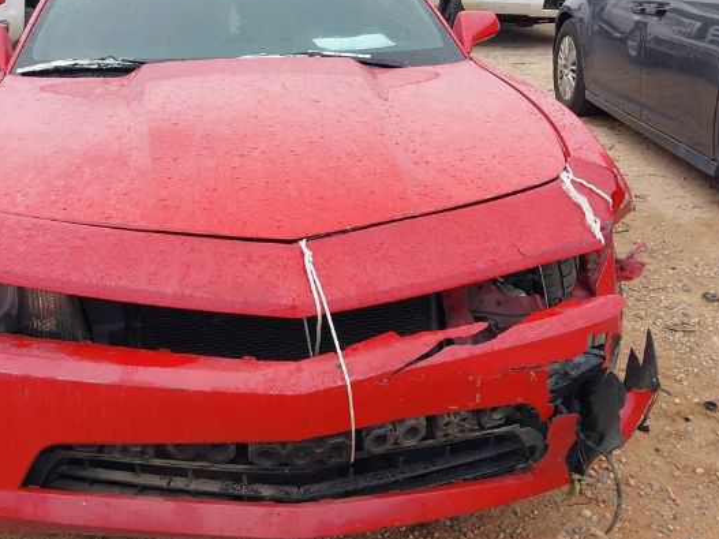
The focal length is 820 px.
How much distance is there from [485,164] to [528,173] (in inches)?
4.3

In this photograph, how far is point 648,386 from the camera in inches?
79.4

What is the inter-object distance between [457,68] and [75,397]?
1802mm

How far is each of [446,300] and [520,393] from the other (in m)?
0.26

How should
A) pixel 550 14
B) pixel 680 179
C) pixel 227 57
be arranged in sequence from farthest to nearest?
pixel 550 14
pixel 680 179
pixel 227 57

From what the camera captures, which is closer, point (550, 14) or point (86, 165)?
point (86, 165)

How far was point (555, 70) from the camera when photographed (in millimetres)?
6414

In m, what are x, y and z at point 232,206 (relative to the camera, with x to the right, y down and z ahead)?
(-0.28, -0.14, 1.80)

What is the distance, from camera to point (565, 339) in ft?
5.83

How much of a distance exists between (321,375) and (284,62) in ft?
4.70

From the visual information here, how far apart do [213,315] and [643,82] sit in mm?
3756

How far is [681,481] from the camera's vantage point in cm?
240

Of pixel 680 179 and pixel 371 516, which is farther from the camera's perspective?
pixel 680 179

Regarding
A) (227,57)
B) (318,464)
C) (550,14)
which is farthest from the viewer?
(550,14)

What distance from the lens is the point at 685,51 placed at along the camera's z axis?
167 inches

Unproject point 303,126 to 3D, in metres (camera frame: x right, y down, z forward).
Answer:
(-0.15, -0.39, 2.18)

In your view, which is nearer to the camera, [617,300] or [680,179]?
[617,300]

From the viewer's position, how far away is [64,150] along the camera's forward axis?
2040 millimetres

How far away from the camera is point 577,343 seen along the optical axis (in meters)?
1.80

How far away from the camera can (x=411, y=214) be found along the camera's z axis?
1.82m

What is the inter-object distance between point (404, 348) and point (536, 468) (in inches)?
18.6

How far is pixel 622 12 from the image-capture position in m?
5.01

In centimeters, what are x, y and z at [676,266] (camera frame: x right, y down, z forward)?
(142, -2, 376)
